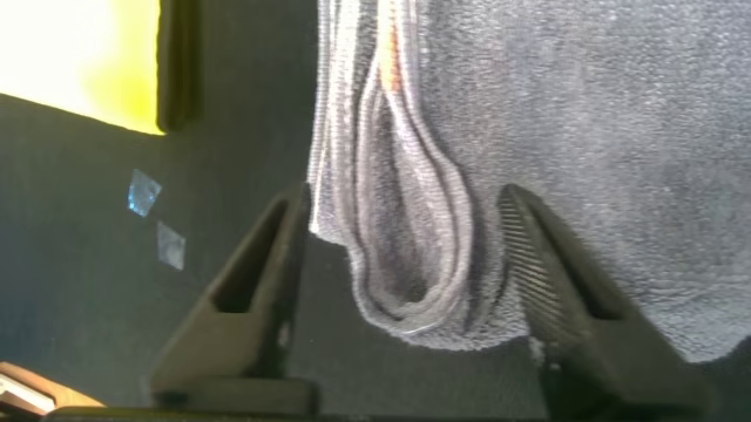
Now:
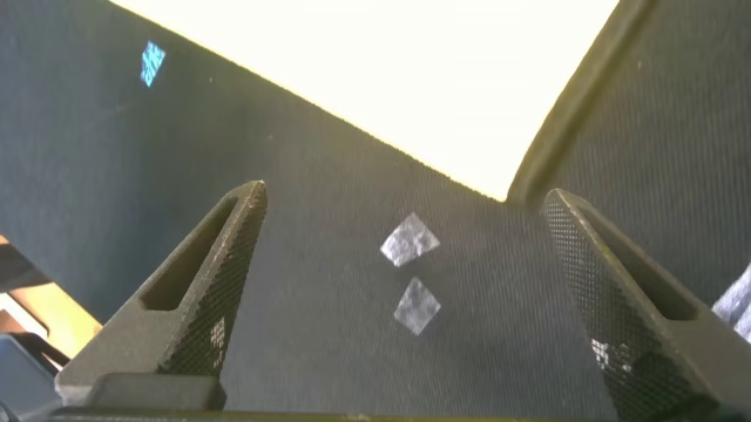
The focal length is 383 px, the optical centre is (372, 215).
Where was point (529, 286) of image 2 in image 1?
[226, 199]
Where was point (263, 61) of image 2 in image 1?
out of view
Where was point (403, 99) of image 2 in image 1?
[79, 76]
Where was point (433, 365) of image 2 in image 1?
[200, 289]
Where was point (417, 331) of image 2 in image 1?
[178, 265]
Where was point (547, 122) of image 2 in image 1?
[168, 61]
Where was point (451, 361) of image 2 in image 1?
[208, 282]
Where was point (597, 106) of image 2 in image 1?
[201, 37]
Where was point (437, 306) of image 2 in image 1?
[181, 239]
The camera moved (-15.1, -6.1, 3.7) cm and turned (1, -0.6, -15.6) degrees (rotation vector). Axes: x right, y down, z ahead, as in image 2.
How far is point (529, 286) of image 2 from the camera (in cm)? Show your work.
Same point in image 1: (226, 199)
Lens distortion: small
Corrected for the turn = (226, 199) rotated by (-1, 0.6, 15.6) degrees = (239, 168)
Disparity in x = 239 - 529 = -290 px
Pixels from centre = 239 - 372 = -133 px
Depth = (focal length × move right - pixels from centre × move ahead) / disparity = (383 × (-15.1) - (-133) × 3.7) / (-290) = (-5783.3 - (-492.1)) / (-290) = -5291.2 / (-290) = 18.2 cm
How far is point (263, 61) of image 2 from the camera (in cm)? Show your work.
Same point in image 1: out of view, so can't triangulate
Depth ≈ 20.8 cm
